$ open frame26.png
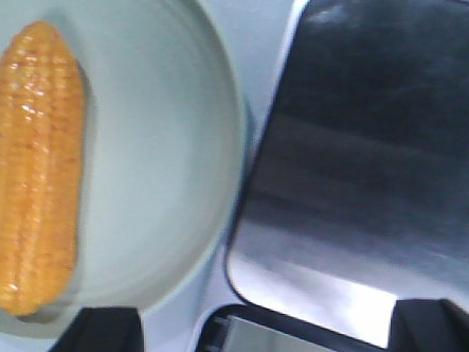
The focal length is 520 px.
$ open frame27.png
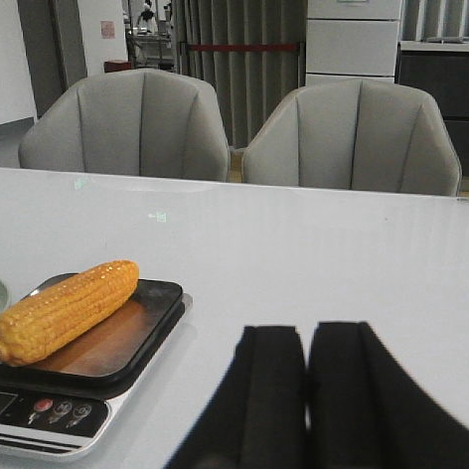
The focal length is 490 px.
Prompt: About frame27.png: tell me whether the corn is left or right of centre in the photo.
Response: left

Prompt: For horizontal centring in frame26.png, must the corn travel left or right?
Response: right

